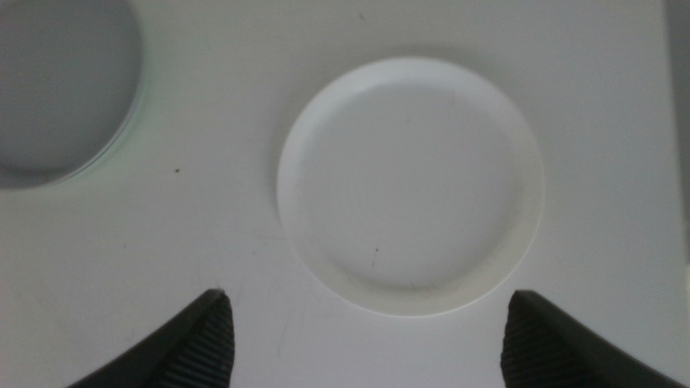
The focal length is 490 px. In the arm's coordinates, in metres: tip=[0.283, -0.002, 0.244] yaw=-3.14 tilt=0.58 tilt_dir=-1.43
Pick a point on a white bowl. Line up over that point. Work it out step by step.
White bowl: at (410, 199)
Going straight down, the gripper lands at: (383, 316)
Offset right in the image ≈ 0.021 m
Offset up in the image ≈ 0.081 m
Image right, in the arm's axes = (cos(yaw), sin(yaw)) = (cos(-3.14), sin(-3.14)) = (-1.000, -0.002)
Image up, in the arm's axes = (-sin(yaw), cos(yaw)) = (0.002, -1.000)
Move = offset right × image right + offset up × image up = 0.021 × (-1.000, -0.002) + 0.081 × (0.002, -1.000) = (-0.021, -0.081) m
New position = tip + move = (0.283, -0.002) + (-0.021, -0.081) = (0.262, -0.083) m
Length of the move = √((-0.021)² + (-0.081)²) = 0.084 m
Lined up before the move (within 0.02 m)? 0.084 ≥ 0.02, so no
